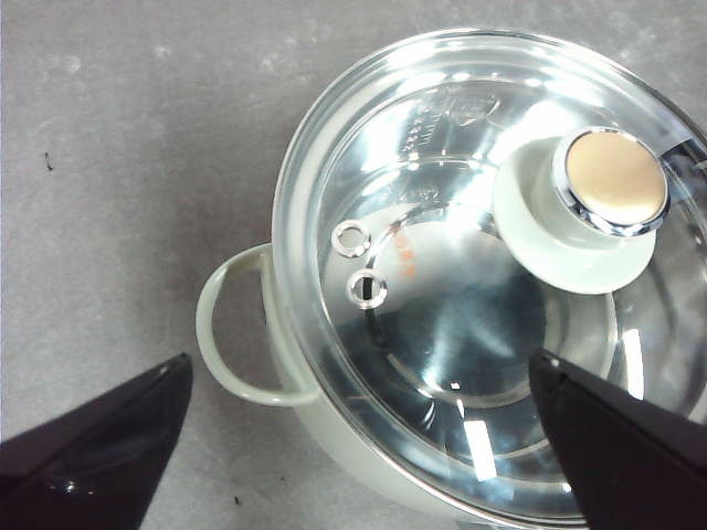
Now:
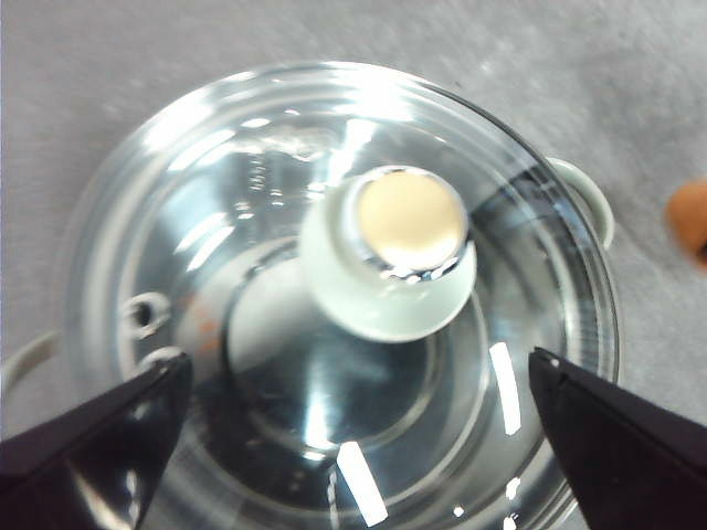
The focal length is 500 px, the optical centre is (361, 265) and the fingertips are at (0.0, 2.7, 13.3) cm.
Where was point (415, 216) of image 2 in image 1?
[621, 175]
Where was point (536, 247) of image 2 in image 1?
[687, 231]
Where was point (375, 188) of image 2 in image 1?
[586, 143]
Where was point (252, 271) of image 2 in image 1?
[398, 223]
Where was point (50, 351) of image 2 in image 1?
[253, 261]
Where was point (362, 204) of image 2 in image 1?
[574, 155]
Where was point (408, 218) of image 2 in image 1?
[614, 175]
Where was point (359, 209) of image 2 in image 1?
[571, 159]
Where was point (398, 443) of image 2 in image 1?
[503, 410]
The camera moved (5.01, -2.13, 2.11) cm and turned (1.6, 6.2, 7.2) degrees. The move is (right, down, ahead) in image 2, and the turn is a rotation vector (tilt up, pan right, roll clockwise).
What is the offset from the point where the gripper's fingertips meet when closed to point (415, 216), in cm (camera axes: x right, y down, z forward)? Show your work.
Match in image 1: (621, 175)
Lens distortion: small
Without the rotation = (621, 175) rotated by (-1.6, -6.2, -7.2) degrees = (543, 166)
Parallax in x = 543 - 415 = 128 px
Pixels from centre = 543 - 361 = 182 px
Depth = (focal length · move right - pixels from centre · move ahead) / parallax = (500 · 5.01 - 182 · 2.11) / 128 = (2505 - 384.02) / 128 = 2120.98 / 128 = 16.6 cm
Right of the camera = (x - centre x) · depth / focal length = (415 - 361) · 16.6 / 500 = 1.8 cm
Down from the camera = (y - centre y) · depth / focal length = (216 - 265) · 16.6 / 500 = -1.6 cm
From the fingertips = (right, down, depth) - fingertips = (1.8, -1.6, 16.6) - (0.0, 2.7, 13.3) = (1.8, -4.3, 3.3) cm
If I closed now, would that point be between the fingertips? no
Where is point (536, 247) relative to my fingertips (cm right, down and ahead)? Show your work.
Match in image 1: (687, 231)
Lens distortion: small
Without the rotation = (687, 231) rotated by (-1.6, -6.2, -7.2) degrees = (609, 212)
Parallax in x = 609 - 536 = 73 px
Pixels from centre = 609 - 361 = 248 px
Depth = (focal length · move right - pixels from centre · move ahead) / parallax = (500 · 5.01 - 248 · 2.11) / 73 = (2505 - 523.28) / 73 = 1981.72 / 73 = 27.1 cm
Right of the camera = (x - centre x) · depth / focal length = (536 - 361) · 27.1 / 500 = 9.5 cm
Down from the camera = (y - centre y) · depth / focal length = (247 - 265) · 27.1 / 500 = -1.0 cm
From the fingertips = (right, down, depth) - fingertips = (9.5, -1.0, 27.1) - (0.0, 2.7, 13.3) = (9.5, -3.7, 13.8) cm
If I closed now, would that point be between the fingertips? no
